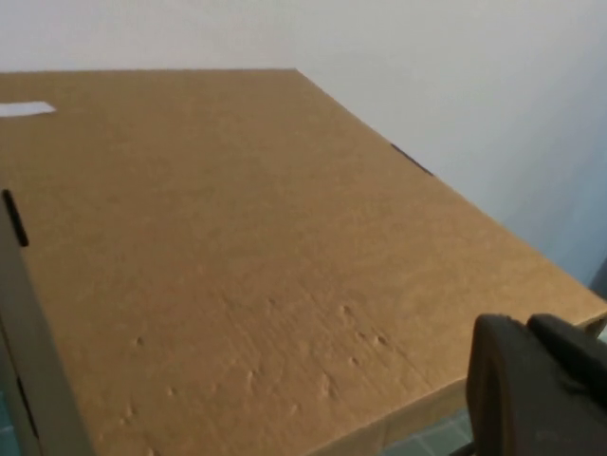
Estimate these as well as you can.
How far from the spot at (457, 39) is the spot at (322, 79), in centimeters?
Around 16.4 centimeters, point to point.

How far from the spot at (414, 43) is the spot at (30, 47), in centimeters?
Around 35.6 centimeters, point to point.

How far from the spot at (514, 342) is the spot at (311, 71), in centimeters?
Around 47.8 centimeters, point to point.

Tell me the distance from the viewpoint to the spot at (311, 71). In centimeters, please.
Somewhere near 54.6 centimeters.

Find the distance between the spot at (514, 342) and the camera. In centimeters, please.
I'd say 10.1 centimeters.

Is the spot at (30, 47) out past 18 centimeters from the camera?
yes

